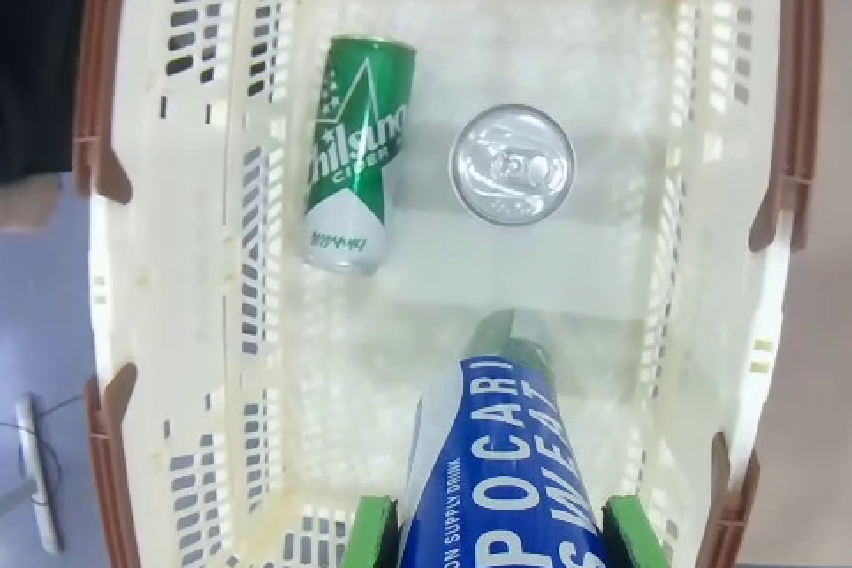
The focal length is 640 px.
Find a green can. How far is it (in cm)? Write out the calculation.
Pixel: (354, 154)
Edges: (315, 147), (392, 159)
Size in the image = sqrt((392 - 315)^2 + (159 - 147)^2) = 78 px
True size: about 4.4 cm
Distance = focal length * true size / size in the image = 640 * 4.4 / 78 = 36.1 cm
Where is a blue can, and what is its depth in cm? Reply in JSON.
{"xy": [494, 545], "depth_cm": 11.6}
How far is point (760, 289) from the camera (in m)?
0.191
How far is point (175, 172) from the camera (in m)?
0.256
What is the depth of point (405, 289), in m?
0.402
